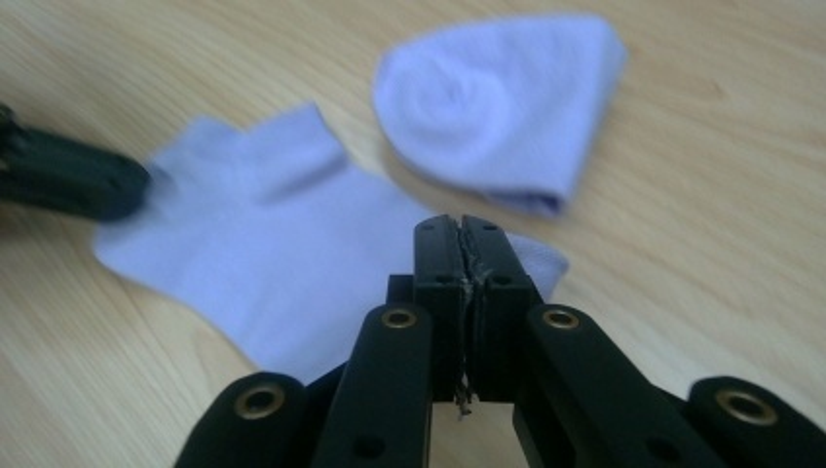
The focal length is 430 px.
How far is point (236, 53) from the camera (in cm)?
21.1
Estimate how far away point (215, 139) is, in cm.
17.9
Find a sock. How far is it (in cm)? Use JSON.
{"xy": [493, 88], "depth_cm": 17.3}
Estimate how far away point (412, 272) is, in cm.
15.5
